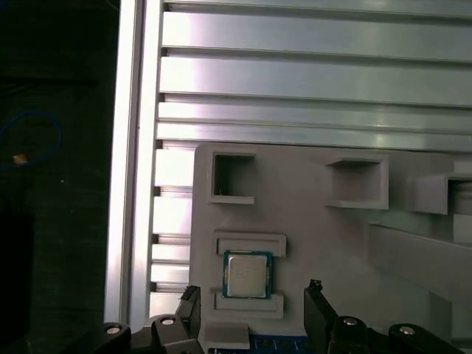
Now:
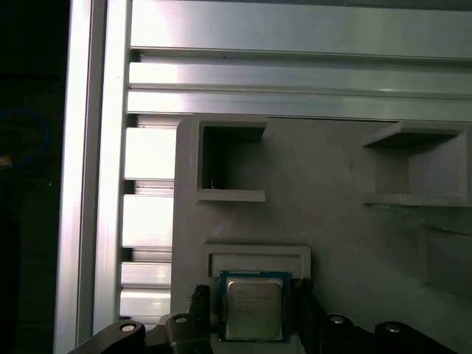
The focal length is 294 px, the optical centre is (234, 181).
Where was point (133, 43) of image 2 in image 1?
[161, 89]
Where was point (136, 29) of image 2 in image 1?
[163, 78]
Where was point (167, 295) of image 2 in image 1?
[186, 267]
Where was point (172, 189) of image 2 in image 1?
[188, 193]
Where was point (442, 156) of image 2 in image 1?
[371, 175]
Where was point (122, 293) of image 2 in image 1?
[152, 266]
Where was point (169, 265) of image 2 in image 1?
[187, 246]
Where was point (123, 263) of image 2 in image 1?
[153, 245]
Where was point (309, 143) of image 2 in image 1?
[286, 162]
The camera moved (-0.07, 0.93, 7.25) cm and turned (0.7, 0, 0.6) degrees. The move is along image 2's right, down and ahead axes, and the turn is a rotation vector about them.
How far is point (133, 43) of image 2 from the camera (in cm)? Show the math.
Match in image 1: (161, 89)
Lens distortion: small
Corrected for the turn = (161, 89) rotated by (-0.7, 0, -0.6) degrees = (160, 94)
Disparity in y = 94 - 43 = 51 px
Pixels from centre = 94 - 181 = -87 px
Depth = (focal length * move down - pixels from centre * move ahead) / disparity = (294 * 0.93 - (-87) * 7.25) / 51 = (273.42 - (-630.75)) / 51 = 904.17 / 51 = 17.7 cm
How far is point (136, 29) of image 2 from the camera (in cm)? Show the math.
Match in image 1: (163, 78)
Lens distortion: small
Corrected for the turn = (163, 78) rotated by (-0.7, 0, -0.6) degrees = (162, 83)
Disparity in y = 83 - 29 = 54 px
Pixels from centre = 83 - 181 = -98 px
Depth = (focal length * move down - pixels from centre * move ahead) / disparity = (294 * 0.93 - (-98) * 7.25) / 54 = (273.42 - (-710.5)) / 54 = 983.92 / 54 = 18.2 cm
